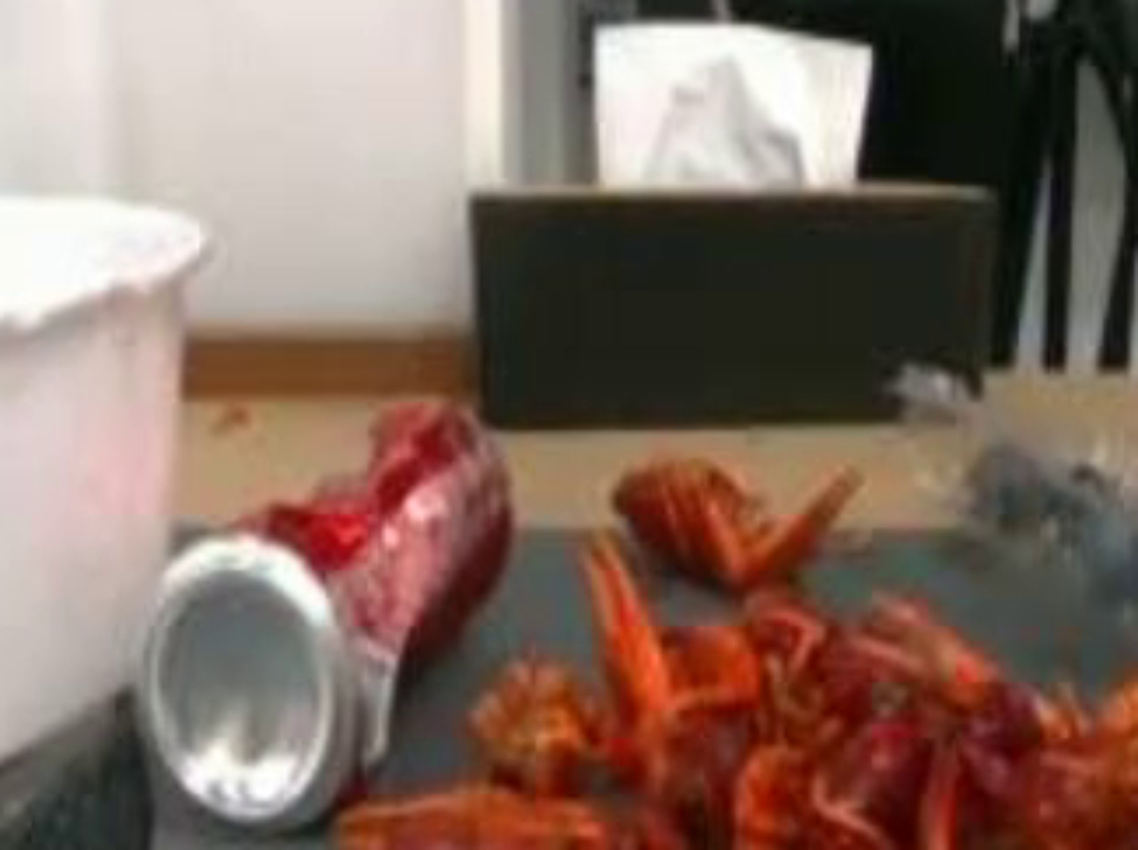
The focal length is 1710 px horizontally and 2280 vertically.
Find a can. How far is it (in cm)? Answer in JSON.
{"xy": [288, 634], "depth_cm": 39.7}
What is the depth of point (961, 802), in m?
0.375
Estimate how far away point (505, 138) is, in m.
0.839
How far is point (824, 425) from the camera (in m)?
0.768
